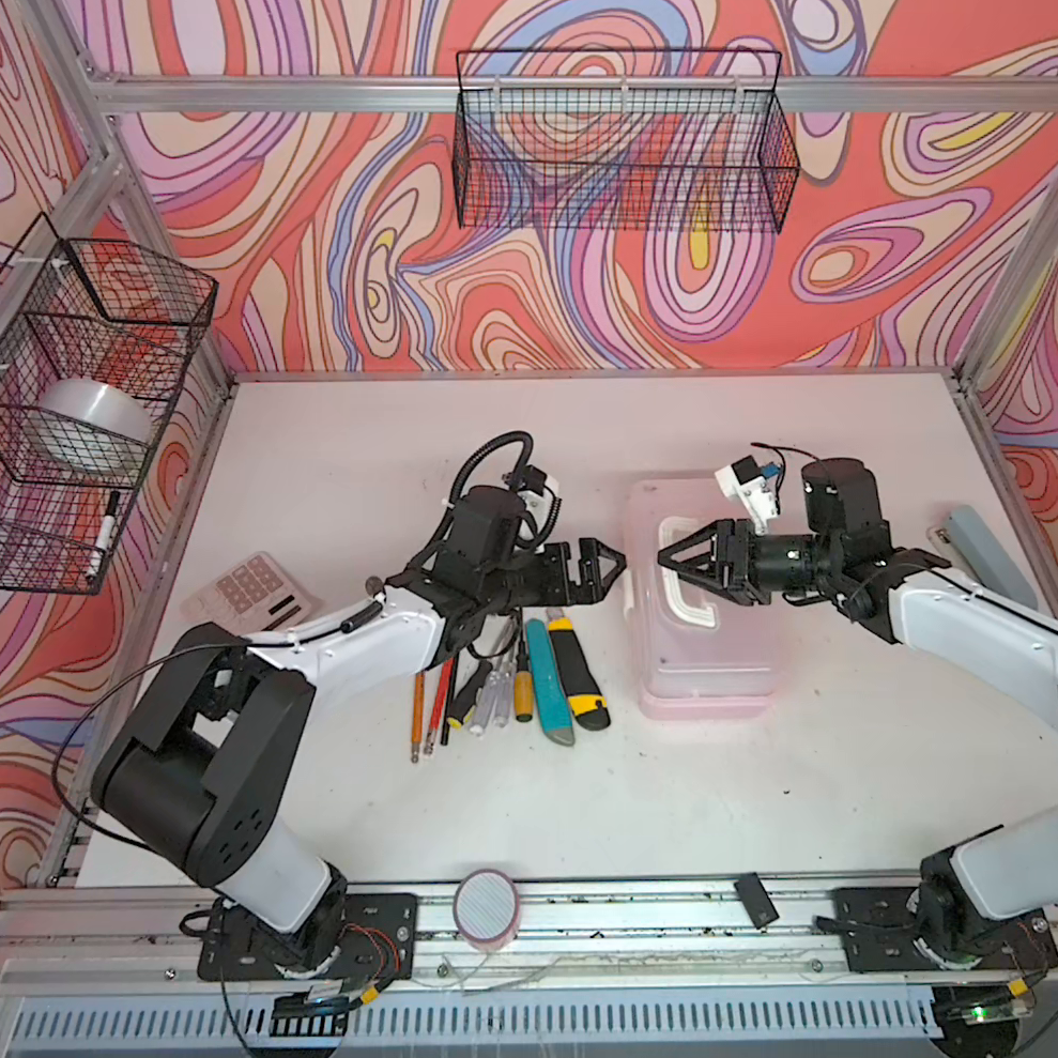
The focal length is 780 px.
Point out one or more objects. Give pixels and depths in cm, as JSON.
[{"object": "small black block on rail", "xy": [761, 909], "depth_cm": 76.1}, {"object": "teal utility knife", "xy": [553, 708], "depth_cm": 88.9}, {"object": "black yellow utility knife", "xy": [584, 700], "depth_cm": 88.9}, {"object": "pink round tape dispenser", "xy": [488, 909], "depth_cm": 71.5}, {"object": "grey tape roll", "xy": [89, 402], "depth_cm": 75.5}]
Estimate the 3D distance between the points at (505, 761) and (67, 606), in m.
0.528
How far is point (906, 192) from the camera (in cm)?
105.8
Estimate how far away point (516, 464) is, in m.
0.786
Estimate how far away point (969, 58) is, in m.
0.932
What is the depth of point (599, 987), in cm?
72.9
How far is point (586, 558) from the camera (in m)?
0.801
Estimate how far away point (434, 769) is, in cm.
85.7
